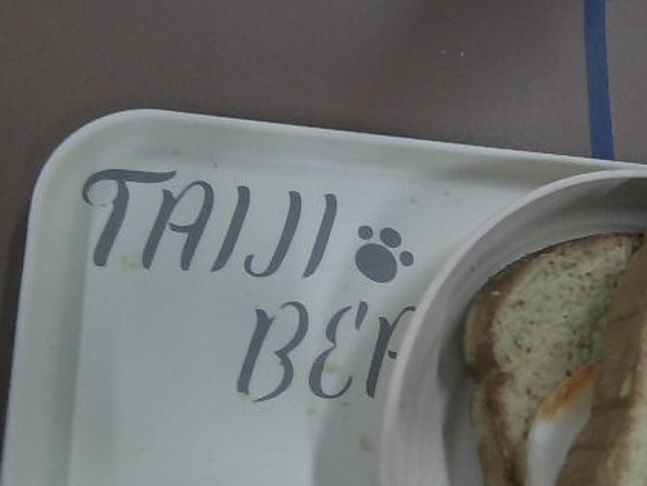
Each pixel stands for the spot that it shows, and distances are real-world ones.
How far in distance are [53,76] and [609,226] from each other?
19.7cm

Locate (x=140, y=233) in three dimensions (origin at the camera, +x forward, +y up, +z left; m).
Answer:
(0.225, 0.003, 0.057)

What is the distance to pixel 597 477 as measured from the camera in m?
0.190

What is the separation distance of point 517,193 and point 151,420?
0.149 m

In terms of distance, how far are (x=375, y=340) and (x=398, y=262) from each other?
2.8 centimetres

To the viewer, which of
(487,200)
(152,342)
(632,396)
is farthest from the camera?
(487,200)

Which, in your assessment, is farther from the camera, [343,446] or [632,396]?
[343,446]

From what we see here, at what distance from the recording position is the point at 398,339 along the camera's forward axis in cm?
23.7

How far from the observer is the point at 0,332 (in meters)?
0.211

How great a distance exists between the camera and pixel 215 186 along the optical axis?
23.4 cm

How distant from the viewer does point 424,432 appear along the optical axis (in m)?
0.228

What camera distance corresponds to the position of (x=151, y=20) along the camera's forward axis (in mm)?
245

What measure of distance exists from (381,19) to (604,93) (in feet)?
0.314

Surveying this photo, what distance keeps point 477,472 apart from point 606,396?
0.164 feet

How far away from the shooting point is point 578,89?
281mm

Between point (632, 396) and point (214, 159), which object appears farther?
point (214, 159)

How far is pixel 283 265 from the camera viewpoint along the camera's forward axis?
9.19 inches

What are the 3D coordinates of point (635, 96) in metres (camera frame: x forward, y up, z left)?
(0.287, 0.060, -0.127)

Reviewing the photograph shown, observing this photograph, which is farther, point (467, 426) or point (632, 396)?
point (467, 426)

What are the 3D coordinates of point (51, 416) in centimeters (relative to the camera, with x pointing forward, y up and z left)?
(20.7, -4.9, 7.7)

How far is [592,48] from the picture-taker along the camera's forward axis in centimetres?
28.8

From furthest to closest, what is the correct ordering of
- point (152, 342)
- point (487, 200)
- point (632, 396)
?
point (487, 200)
point (152, 342)
point (632, 396)

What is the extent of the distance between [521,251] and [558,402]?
0.052 meters
